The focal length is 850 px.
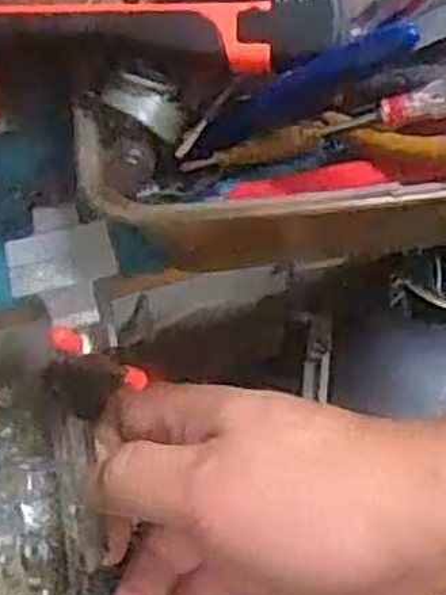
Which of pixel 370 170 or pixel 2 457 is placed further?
pixel 2 457

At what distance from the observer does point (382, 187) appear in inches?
9.77

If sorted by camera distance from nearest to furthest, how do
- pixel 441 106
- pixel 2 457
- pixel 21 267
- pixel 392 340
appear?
pixel 441 106 → pixel 21 267 → pixel 2 457 → pixel 392 340

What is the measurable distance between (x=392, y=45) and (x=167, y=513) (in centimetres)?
16.2

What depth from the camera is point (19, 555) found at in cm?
31.7

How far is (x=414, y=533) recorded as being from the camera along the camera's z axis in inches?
9.93

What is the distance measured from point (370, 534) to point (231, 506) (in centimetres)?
4.2

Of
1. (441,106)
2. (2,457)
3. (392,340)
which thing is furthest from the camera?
(392,340)

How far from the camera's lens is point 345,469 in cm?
25.7

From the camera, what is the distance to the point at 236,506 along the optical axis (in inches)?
10.15

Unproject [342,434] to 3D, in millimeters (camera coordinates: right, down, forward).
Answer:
(37, 43, 266)

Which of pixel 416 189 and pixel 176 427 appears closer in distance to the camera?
pixel 416 189

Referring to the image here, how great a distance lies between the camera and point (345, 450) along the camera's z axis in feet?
0.857

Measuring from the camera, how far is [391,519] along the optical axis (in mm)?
252

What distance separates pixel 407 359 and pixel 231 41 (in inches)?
7.44

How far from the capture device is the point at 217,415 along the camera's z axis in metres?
0.283

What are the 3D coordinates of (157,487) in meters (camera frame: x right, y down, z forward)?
(-0.021, 0.061, 0.273)

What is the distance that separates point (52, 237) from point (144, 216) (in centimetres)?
4.6

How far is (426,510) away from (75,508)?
5.13 inches

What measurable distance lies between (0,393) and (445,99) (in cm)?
24.9

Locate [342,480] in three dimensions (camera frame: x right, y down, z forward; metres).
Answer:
(0.036, 0.055, 0.256)

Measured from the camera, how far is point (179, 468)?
27.2cm
